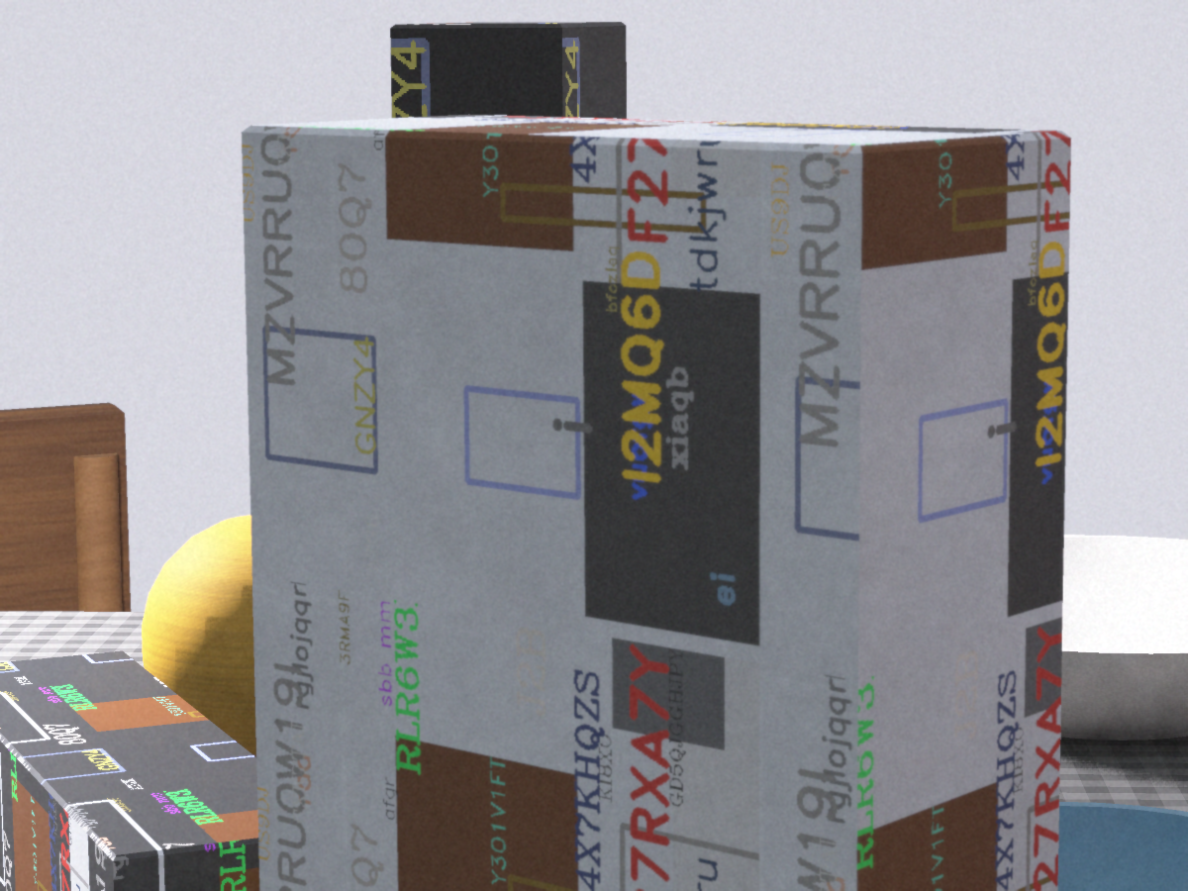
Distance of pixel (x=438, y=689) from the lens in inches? approximately 13.4 inches
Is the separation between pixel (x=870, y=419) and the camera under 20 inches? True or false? true
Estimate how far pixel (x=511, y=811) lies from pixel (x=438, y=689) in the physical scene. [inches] approximately 0.7 inches
